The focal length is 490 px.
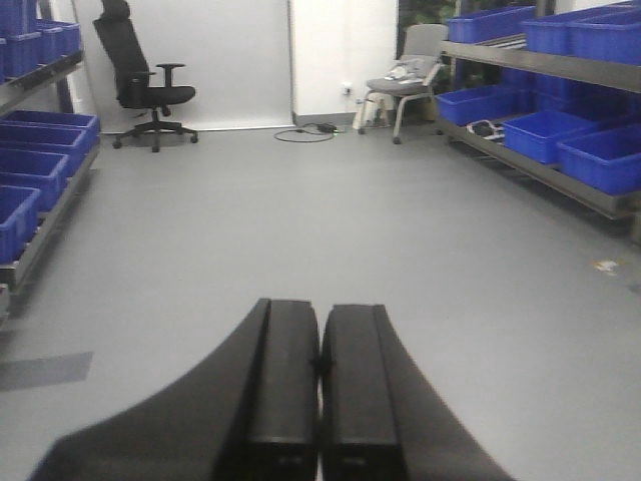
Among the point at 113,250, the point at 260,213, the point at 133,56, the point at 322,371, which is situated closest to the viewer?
the point at 322,371

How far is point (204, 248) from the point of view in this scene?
222.6cm

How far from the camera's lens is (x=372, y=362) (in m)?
0.10

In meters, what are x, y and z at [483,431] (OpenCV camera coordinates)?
(0.437, 0.533, 1.249)

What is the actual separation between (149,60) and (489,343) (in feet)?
12.61

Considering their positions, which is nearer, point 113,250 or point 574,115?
point 113,250

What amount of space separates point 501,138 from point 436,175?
1.696ft

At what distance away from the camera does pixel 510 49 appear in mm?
2906

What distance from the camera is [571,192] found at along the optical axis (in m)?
2.49

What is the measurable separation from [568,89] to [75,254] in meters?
2.99

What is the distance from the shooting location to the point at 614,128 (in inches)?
104.43

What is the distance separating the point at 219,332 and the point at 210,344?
0.219ft

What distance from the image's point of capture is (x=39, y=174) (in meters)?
2.65

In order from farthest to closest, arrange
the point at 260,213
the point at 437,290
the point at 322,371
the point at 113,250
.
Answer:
the point at 260,213 > the point at 113,250 > the point at 437,290 > the point at 322,371

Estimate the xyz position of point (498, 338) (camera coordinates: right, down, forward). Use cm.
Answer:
(59.8, 37.8, 157.2)

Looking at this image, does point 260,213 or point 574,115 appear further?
point 574,115

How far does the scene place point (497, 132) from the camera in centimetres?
321.6

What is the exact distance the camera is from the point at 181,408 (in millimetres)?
78

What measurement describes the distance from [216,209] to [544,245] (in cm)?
158.5

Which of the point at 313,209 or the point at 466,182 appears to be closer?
the point at 313,209

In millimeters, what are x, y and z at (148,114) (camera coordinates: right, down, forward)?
(-1467, -952, 4558)

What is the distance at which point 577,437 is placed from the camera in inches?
47.84

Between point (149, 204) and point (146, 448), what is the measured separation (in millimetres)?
2815
